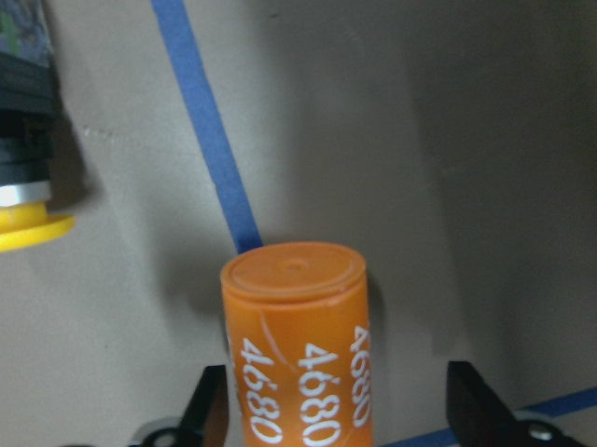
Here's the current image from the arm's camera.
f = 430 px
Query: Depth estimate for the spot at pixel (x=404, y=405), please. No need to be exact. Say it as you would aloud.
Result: eighteen centimetres
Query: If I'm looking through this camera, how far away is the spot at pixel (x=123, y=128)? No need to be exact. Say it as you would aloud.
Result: fifteen centimetres
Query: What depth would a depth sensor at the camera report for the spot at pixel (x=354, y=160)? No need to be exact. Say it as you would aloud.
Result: sixteen centimetres
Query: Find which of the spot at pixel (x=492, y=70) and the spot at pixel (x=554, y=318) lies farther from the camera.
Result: the spot at pixel (x=554, y=318)
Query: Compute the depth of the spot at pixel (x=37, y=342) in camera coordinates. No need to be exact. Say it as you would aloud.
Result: seventeen centimetres
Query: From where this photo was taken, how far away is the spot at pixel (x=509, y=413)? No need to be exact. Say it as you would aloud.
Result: eleven centimetres
